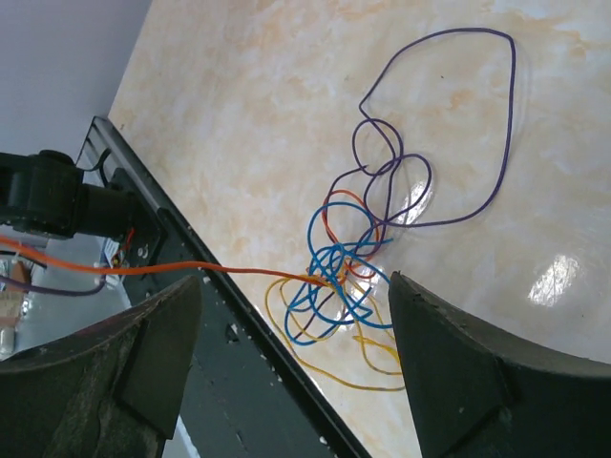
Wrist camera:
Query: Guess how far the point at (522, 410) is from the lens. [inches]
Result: Depth: 2.4 in.
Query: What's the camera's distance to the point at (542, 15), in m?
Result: Around 0.201 m.
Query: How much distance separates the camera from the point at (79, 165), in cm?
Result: I'd say 69.2 cm.
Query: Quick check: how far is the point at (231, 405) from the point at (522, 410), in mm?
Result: I get 287 mm.
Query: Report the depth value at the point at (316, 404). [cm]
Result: About 25.9 cm from the camera.
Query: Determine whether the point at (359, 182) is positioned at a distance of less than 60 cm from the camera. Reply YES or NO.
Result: YES
